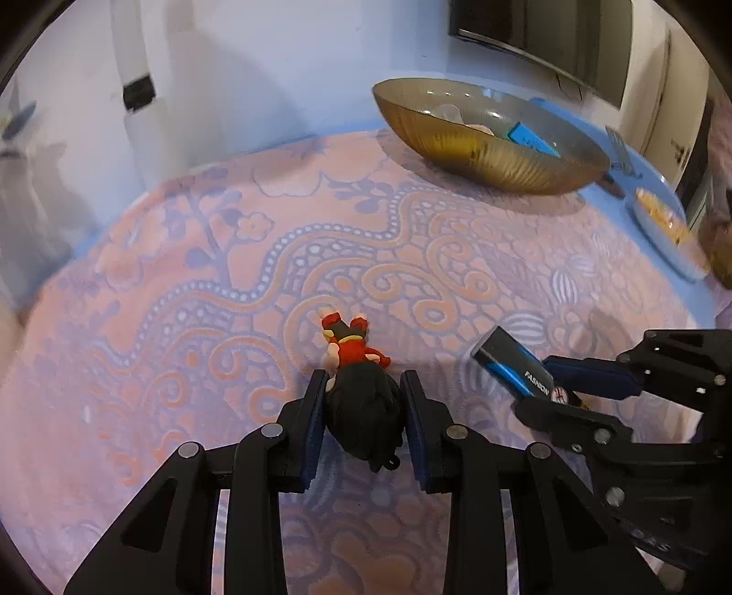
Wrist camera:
What distance is the doll @ (361, 402) from the camera at? Maybe 96 mm.
Looking at this photo, what's the depth of the surface at (453, 261)? Its depth is about 175 mm.
I'd like the distance from the camera to the surface at (387, 405). Maybe 98 mm.
Find which of the surface at (178, 346) and the surface at (376, 427) lies farther from the camera. The surface at (178, 346) is further.
Depth to the surface at (304, 428), please. 80 mm from the camera.
How far from the camera would you say the surface at (523, 409) is? The depth is 110 mm.
